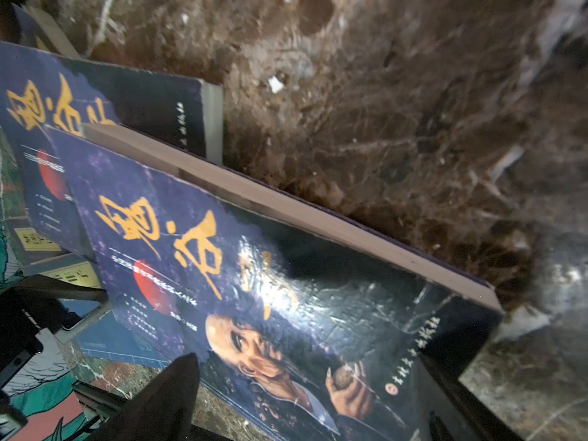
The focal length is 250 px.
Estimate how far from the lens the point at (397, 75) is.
0.090 m.
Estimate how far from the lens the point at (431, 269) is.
0.086 m.
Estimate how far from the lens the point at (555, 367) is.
0.084 m.
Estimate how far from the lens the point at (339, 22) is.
0.096 m.
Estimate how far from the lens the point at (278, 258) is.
0.104 m.
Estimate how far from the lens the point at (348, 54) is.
0.097 m.
